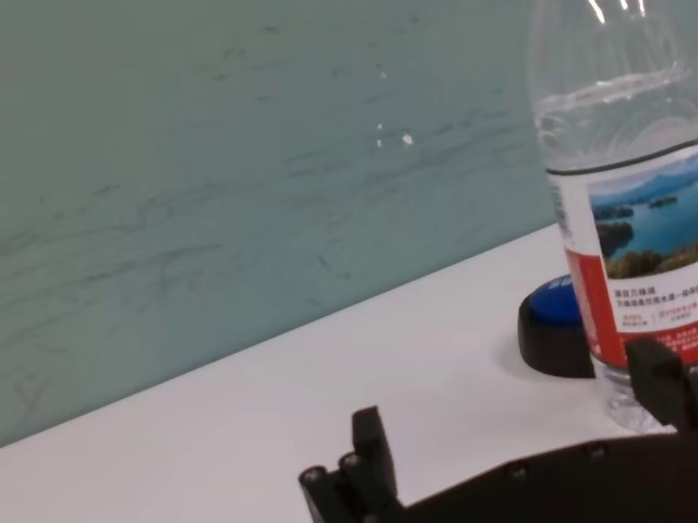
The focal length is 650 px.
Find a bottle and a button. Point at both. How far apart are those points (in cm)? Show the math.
Bottle: at (622, 217), depth ≈ 26.0 cm
Button: at (555, 328), depth ≈ 35.6 cm
Gap across the image ≈ 5.2 cm
Depth gap = 35.6 - 26.0 = 9.6 cm
Straight-line distance = √(gap across the image² + depth gap²) = √(5.2² + 9.6²) = 10.9 cm
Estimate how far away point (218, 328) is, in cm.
55.4
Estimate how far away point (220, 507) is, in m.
0.344
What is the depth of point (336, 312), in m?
0.584
